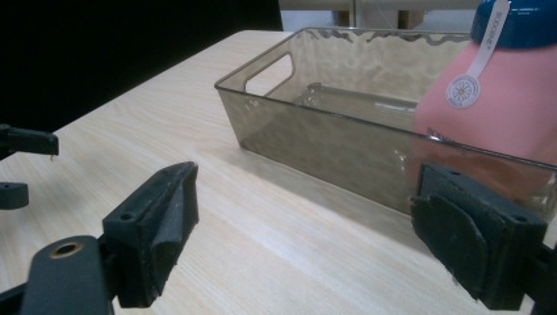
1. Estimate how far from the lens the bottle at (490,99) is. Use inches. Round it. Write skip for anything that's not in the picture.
6
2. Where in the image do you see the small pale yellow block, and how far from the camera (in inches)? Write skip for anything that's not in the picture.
skip
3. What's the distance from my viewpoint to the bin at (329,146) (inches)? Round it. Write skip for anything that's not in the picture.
8
